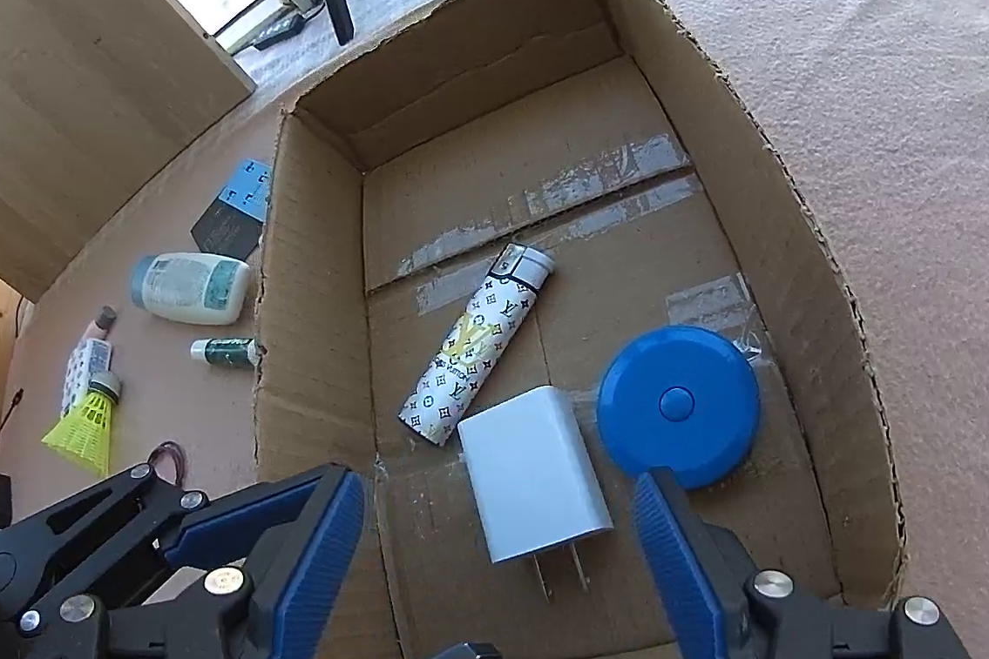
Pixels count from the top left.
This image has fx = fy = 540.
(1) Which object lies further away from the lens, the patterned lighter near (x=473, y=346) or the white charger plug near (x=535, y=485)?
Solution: the patterned lighter
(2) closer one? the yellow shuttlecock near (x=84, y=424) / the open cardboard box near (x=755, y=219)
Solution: the open cardboard box
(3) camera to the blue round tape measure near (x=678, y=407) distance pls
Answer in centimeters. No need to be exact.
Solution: 15 centimeters
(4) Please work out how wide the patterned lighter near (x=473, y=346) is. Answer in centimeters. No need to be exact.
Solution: 2 centimeters
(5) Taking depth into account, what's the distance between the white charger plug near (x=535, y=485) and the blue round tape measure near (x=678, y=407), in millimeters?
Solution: 47 millimeters
